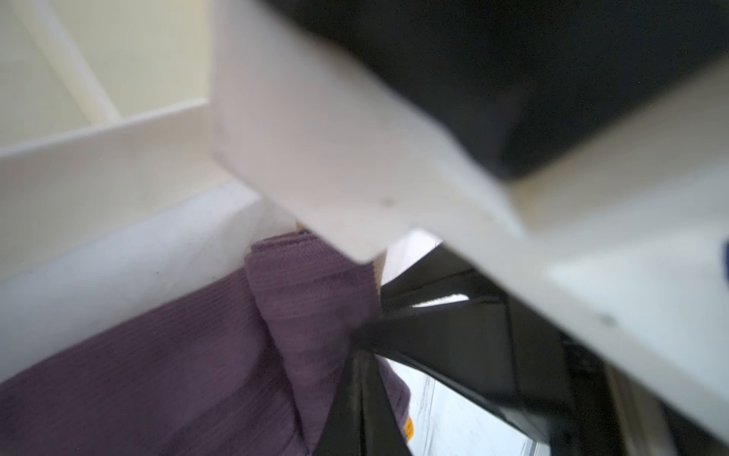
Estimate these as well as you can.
With respect to the fingers, the fabric near column 175, row 383 is located on the left.
